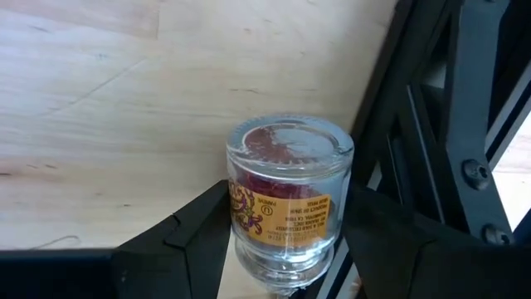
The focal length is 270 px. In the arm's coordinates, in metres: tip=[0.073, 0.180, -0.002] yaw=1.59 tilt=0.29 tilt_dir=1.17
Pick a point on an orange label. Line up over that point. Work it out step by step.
Orange label: at (284, 223)
Going straight down, the gripper lands at: (290, 193)
Error right in the image ≈ -0.013 m
Error up in the image ≈ 0.013 m, ignoring height (the point only appears below the landing spot because of the viewpoint)
Image right, in the arm's axes = (cos(yaw), sin(yaw)) = (cos(1.59), sin(1.59)) = (-0.019, 1.000)
Image up, in the arm's axes = (-sin(yaw), cos(yaw)) = (-1.000, -0.019)
Move = error right × image right + error up × image up = -0.013 × (-0.019, 1.000) + 0.013 × (-1.000, -0.019) = (-0.013, -0.013) m
Goal = tip + move = (0.073, 0.180) + (-0.013, -0.013) = (0.060, 0.167) m
Distance to move = √((-0.013)² + (-0.013)²) = 0.018 m
Lined up before moving (within 0.02 m)? 0.018 < 0.02, so yes
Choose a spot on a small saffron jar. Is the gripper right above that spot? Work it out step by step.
Small saffron jar: at (290, 150)
Going straight down, the gripper lands at: (290, 193)
Error right in the image ≈ -0.007 m
Error up in the image ≈ 0.030 m
Image right, in the arm's axes = (cos(yaw), sin(yaw)) = (cos(1.59), sin(1.59)) = (-0.019, 1.000)
Image up, in the arm's axes = (-sin(yaw), cos(yaw)) = (-1.000, -0.019)
Move = error right × image right + error up × image up = -0.007 × (-0.019, 1.000) + 0.030 × (-1.000, -0.019) = (-0.030, -0.008) m
Goal = tip + move = (0.073, 0.180) + (-0.030, -0.008) = (0.043, 0.172) m
Distance to move = √((-0.030)² + (-0.008)²) = 0.031 m
Lined up (within 0.02 m)? 0.031 ≥ 0.02, so no
